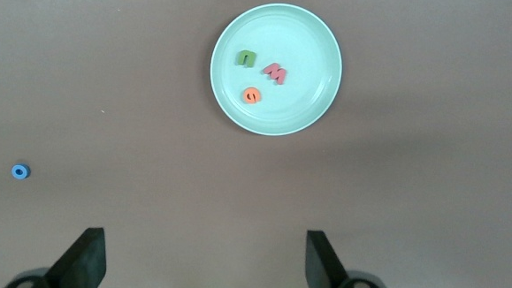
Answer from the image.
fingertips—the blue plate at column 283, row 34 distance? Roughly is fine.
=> About 408 mm straight-line.
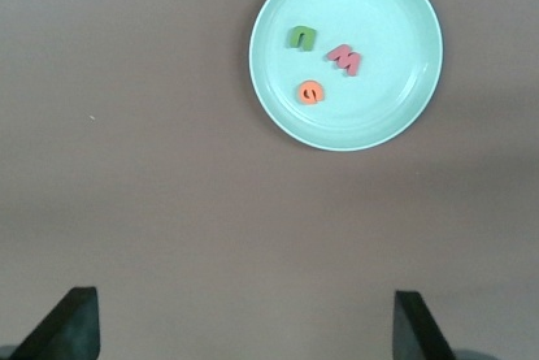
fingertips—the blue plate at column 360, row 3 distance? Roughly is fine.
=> About 407 mm straight-line.
